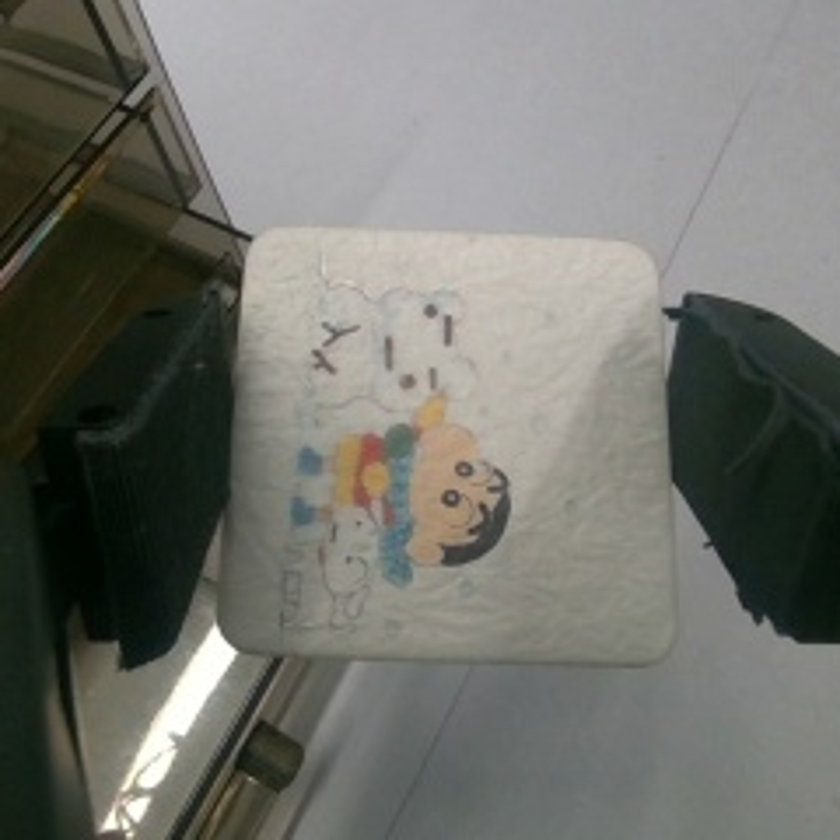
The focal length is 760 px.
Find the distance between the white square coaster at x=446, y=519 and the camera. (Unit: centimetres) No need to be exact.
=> 9 centimetres
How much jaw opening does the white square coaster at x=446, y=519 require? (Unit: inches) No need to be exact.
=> 2 inches
